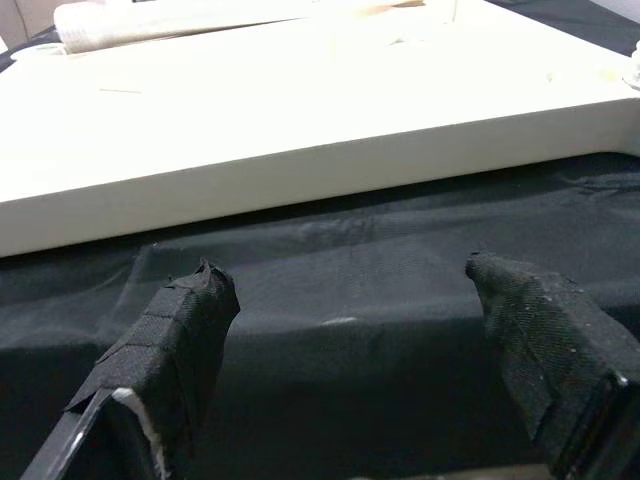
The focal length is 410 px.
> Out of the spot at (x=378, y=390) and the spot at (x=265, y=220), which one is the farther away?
The spot at (x=265, y=220).
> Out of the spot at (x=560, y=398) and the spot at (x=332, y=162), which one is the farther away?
The spot at (x=332, y=162).
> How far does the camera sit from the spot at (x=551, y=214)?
20.5 centimeters.
